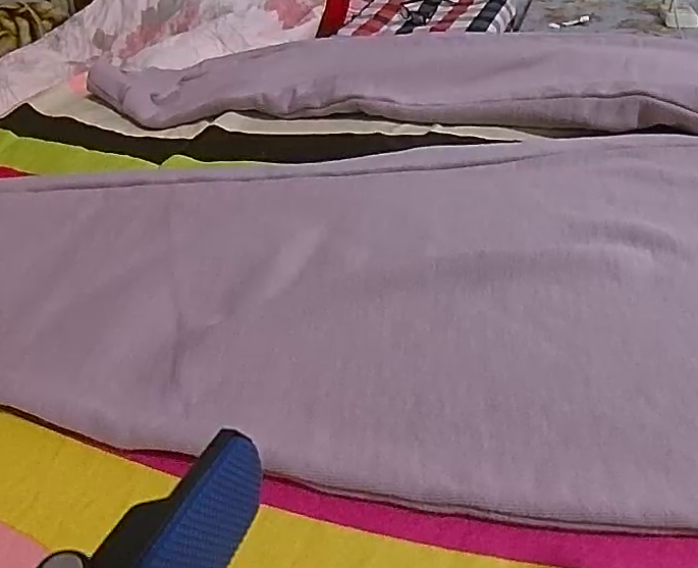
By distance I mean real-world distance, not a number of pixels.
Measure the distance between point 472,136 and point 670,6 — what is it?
1162 millimetres

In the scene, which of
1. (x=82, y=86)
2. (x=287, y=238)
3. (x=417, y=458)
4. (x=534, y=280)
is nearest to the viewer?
(x=417, y=458)

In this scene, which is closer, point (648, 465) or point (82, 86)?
point (648, 465)

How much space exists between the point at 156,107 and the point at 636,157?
0.40 metres

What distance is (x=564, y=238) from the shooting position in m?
0.27

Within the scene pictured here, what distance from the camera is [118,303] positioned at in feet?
0.95

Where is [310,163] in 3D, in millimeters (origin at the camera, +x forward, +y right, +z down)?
(370, -24, -70)

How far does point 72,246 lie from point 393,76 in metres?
0.27

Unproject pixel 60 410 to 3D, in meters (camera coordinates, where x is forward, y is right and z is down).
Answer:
(0.238, -0.122, 0.051)

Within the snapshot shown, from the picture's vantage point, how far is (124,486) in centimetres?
20.4

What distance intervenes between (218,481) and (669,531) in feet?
0.42

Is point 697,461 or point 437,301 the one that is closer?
point 697,461

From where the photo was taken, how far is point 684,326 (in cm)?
21.2

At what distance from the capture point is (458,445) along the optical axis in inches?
7.62

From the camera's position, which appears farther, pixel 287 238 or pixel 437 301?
pixel 287 238

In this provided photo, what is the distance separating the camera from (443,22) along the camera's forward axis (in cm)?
127.4

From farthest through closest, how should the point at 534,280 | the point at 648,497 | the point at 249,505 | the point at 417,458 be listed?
the point at 534,280, the point at 417,458, the point at 648,497, the point at 249,505

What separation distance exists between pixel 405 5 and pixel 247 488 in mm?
1447

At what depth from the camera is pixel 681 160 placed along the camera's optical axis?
0.31 meters

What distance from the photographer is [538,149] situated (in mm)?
335

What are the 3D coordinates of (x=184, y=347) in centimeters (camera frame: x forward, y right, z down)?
(25.6, -6.9, 2.6)

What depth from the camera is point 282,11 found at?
1108 millimetres

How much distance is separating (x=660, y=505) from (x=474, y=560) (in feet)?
0.18
